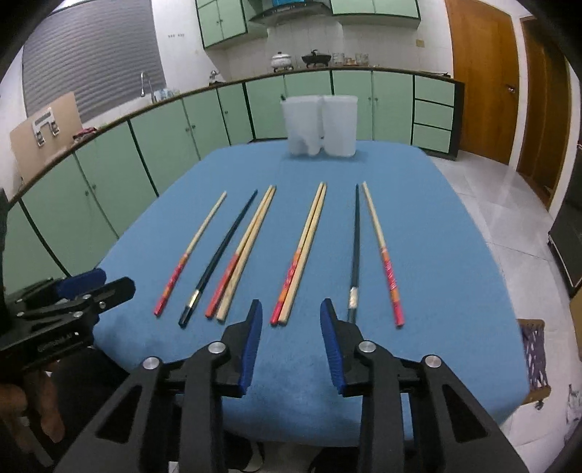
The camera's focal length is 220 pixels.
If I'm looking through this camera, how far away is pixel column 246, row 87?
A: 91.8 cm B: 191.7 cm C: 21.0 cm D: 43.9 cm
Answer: B: 191.7 cm
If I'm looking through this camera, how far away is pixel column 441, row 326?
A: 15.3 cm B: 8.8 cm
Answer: A: 15.3 cm
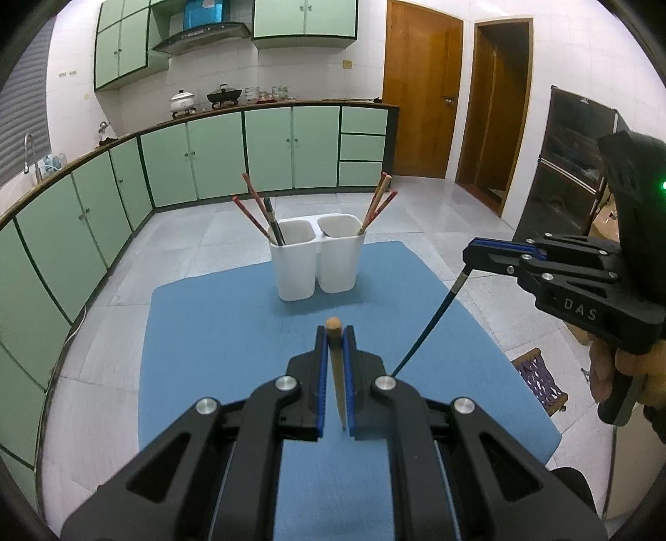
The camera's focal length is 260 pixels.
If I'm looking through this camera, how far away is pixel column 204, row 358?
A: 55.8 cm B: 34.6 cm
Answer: B: 34.6 cm
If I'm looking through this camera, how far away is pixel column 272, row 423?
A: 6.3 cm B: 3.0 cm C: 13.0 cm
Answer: A: 6.3 cm
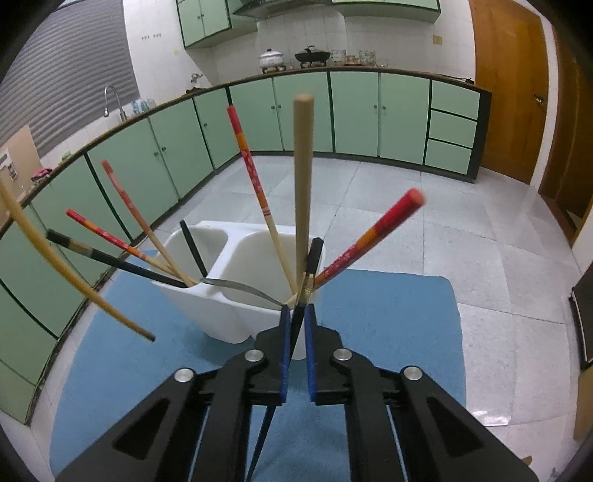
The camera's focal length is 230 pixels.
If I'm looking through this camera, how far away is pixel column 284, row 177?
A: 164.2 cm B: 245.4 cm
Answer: A: 164.2 cm
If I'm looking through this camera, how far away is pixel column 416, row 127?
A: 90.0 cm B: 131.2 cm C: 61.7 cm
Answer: B: 131.2 cm
